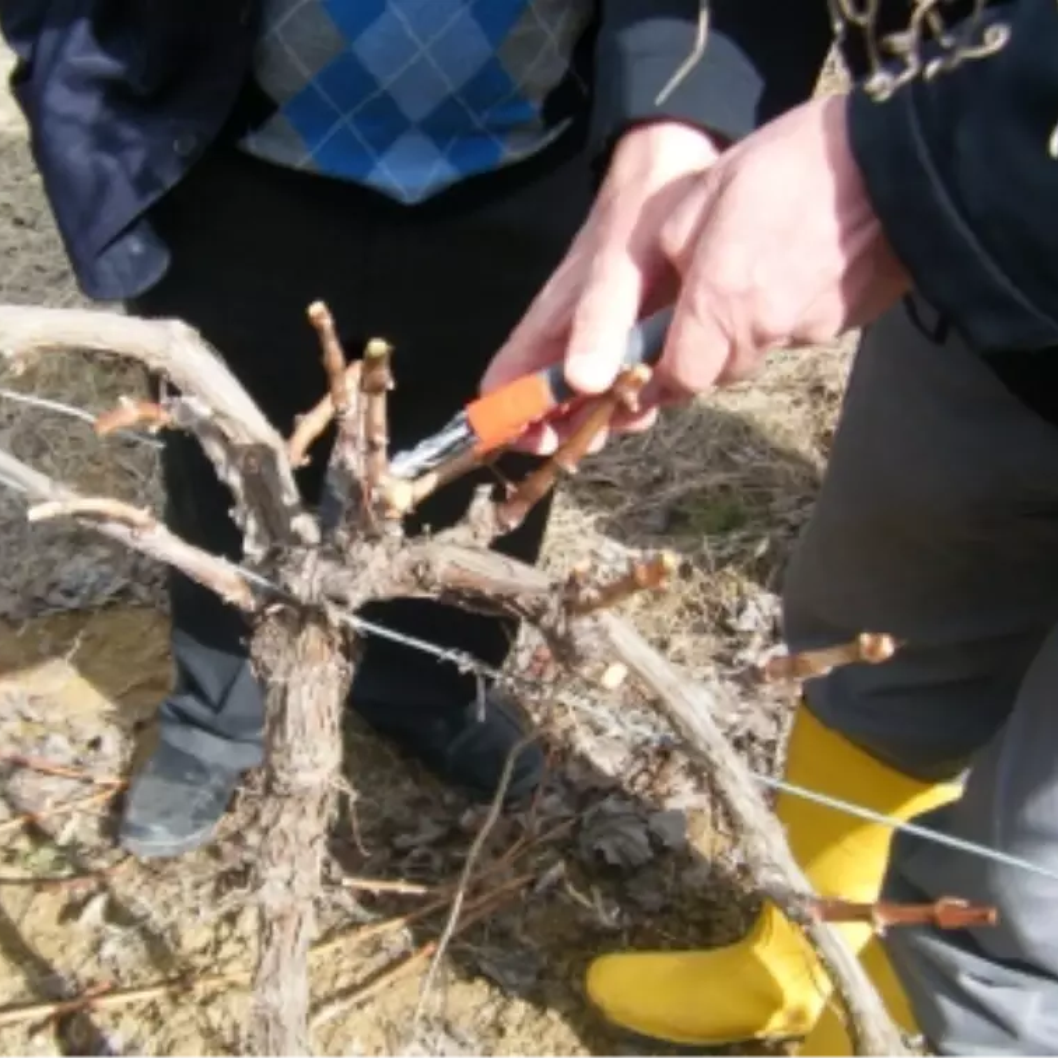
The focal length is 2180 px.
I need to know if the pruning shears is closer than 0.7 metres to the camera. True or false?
false
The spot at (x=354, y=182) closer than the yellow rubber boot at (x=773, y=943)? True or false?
true
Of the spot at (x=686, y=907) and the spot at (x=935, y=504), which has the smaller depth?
the spot at (x=935, y=504)
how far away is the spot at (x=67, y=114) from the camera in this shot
roughly 1.69 metres
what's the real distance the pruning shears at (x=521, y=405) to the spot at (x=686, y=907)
roughly 0.88 metres
